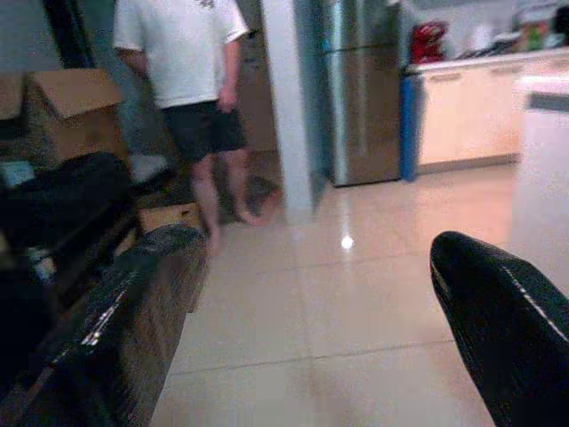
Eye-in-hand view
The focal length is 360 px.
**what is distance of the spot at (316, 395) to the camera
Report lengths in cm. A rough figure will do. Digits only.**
97

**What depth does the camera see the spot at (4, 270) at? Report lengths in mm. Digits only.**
797

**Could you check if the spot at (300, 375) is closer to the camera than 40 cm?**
No.

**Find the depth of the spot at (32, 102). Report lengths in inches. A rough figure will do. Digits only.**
42

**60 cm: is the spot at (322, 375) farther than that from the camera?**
Yes.

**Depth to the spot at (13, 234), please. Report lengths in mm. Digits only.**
865

